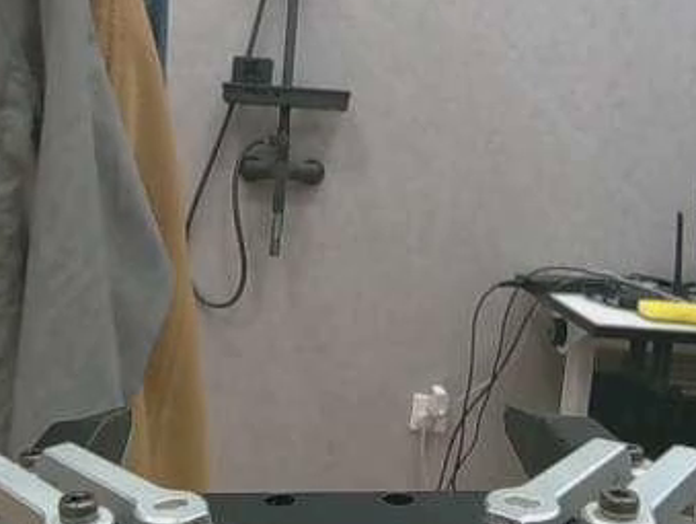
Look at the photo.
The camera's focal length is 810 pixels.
For point (87, 235) and point (623, 7), which is farther from the camera? Point (623, 7).
Give me the depth of point (21, 255). In metres, please. No need to be exact. Approximately 0.5m.
camera to point (649, 348) distance pls
In metres, please. No need to be exact. Approximately 1.5m.
From this vantage point, how far off is point (288, 395) (metres)? No need to be exact. Approximately 1.9m.
